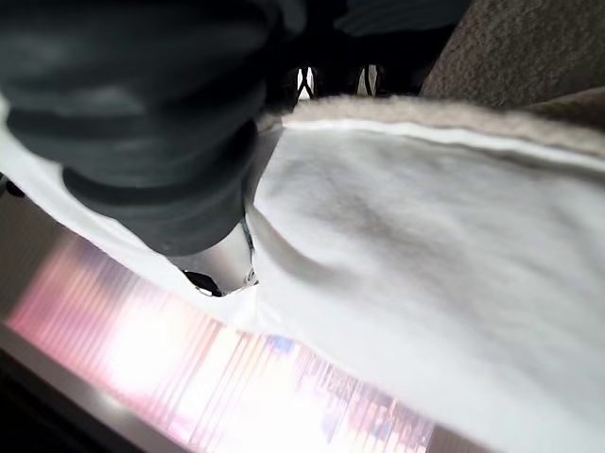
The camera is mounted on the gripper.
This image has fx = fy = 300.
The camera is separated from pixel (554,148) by 3.0 inches.
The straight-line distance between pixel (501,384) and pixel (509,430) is 0.9 inches.
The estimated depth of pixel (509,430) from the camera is 3.4 inches.
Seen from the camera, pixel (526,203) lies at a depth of 3.1 inches.
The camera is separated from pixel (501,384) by 3.0 inches.
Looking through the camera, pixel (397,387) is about 3.6 inches away.
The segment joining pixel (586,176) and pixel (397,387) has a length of 3.1 inches.
